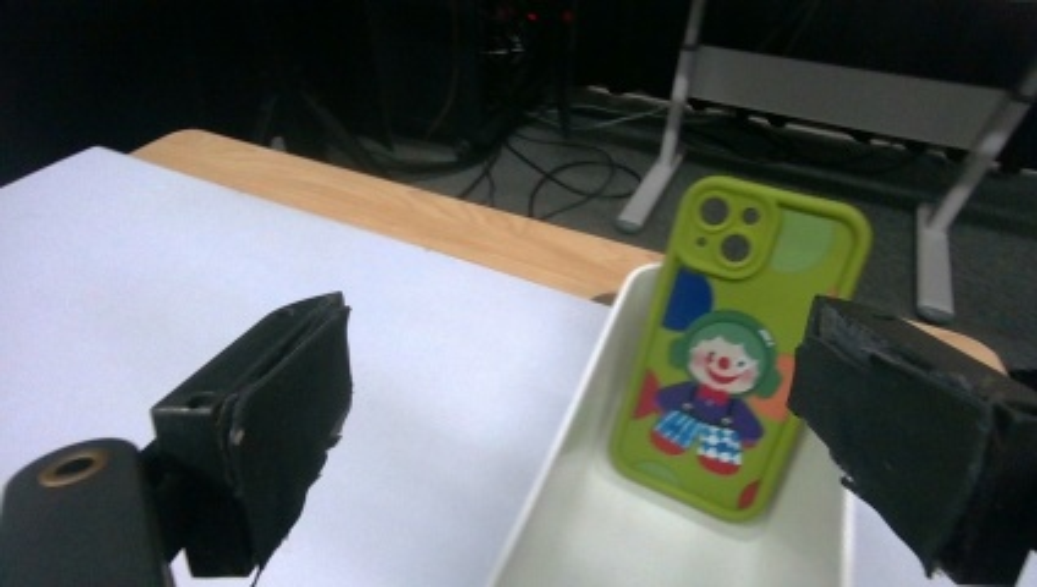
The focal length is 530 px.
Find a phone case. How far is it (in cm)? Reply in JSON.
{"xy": [769, 245], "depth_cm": 22.3}
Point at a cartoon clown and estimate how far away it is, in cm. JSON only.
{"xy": [725, 353], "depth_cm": 23.8}
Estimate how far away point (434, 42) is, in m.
1.47
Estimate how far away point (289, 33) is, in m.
1.38
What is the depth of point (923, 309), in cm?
124.0
